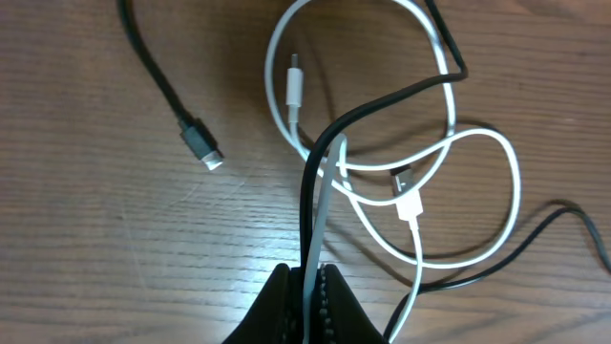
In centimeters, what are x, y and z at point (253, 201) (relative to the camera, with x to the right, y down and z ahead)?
(-2.9, 1.5, 16.5)

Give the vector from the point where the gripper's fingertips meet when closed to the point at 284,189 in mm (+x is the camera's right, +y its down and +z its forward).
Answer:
(-12, -25, 70)

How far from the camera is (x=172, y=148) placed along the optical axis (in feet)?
0.505

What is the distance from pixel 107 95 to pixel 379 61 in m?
0.133

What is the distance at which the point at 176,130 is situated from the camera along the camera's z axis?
5.99 inches

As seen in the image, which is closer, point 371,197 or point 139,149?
point 139,149

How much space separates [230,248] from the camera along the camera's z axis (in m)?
0.169

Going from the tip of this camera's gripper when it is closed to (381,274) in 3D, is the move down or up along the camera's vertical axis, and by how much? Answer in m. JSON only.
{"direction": "down", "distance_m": 0.027}

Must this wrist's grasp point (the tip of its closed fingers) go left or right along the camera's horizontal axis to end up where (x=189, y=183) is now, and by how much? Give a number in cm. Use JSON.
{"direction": "left", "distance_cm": 6.0}

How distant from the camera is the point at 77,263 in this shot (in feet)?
0.528

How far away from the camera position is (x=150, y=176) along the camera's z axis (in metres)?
0.156

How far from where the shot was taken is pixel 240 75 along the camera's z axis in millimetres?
150

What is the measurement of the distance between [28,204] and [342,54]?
0.172 m

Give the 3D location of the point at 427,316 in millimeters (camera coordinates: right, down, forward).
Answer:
(76, 92, 196)

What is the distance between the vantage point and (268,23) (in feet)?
0.480

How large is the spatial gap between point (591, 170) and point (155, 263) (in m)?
0.260

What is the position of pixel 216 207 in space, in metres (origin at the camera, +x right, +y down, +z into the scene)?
(-0.048, 0.019, 0.163)

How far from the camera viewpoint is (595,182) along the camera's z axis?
0.188 metres

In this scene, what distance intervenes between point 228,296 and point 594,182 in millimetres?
230

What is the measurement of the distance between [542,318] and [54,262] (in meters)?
0.299

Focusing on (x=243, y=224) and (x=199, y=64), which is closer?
(x=199, y=64)

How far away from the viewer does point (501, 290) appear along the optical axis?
0.651 ft

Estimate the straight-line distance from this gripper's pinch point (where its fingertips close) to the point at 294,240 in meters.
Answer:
0.078

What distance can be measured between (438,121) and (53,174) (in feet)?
0.648

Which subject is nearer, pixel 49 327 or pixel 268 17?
pixel 268 17
